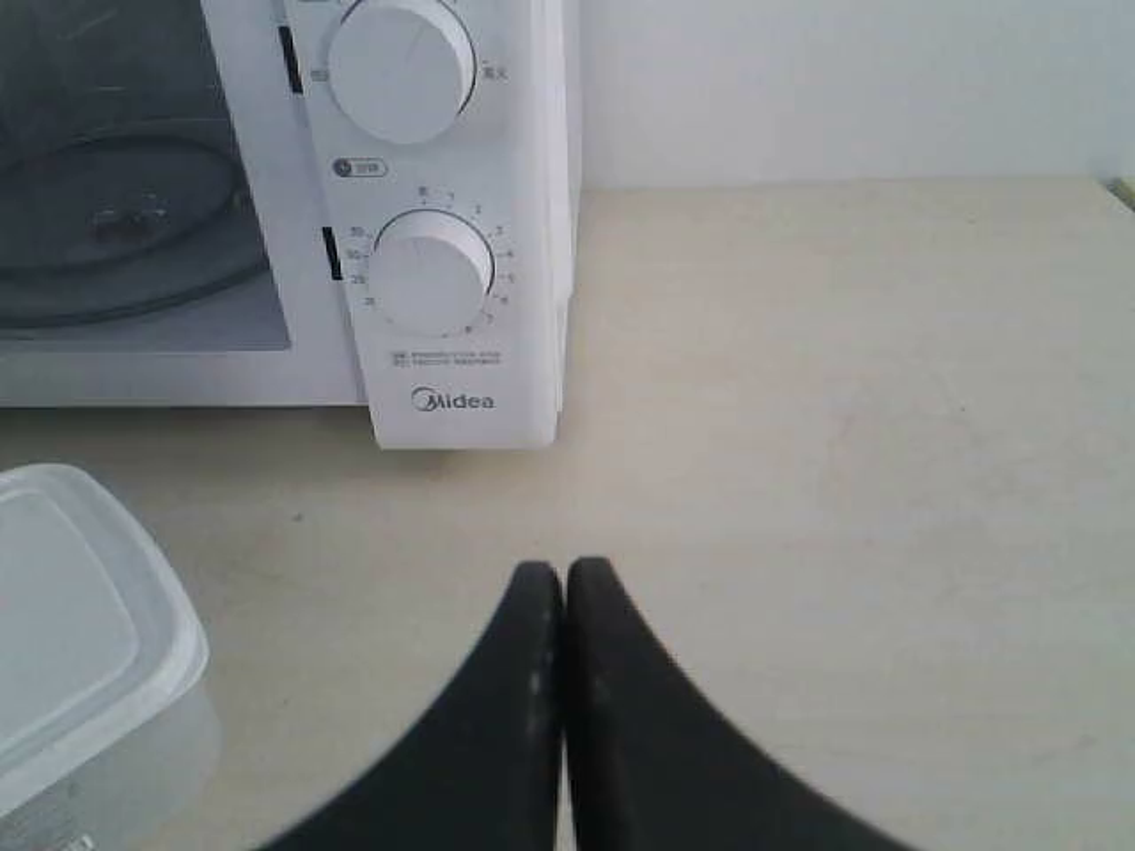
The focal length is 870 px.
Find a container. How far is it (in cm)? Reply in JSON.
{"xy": [82, 637], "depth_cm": 26.4}
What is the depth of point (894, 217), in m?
0.63
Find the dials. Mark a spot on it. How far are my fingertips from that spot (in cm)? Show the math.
Where the fingertips would meet: at (559, 620), depth ≈ 12.0 cm
Dials: at (430, 270), depth ≈ 32.7 cm
Forward = object depth - fingertip depth = 32.7 - 12.0 = 20.7 cm
Right of the fingertips ≈ -4.9 cm
Down from the fingertips ≈ -7.6 cm
Total distance = √(forward² + right² + down²) = √(20.7² + (-4.9)² + (-7.6)²) = 22.6 cm
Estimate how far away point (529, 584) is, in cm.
10.7
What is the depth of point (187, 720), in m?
0.31
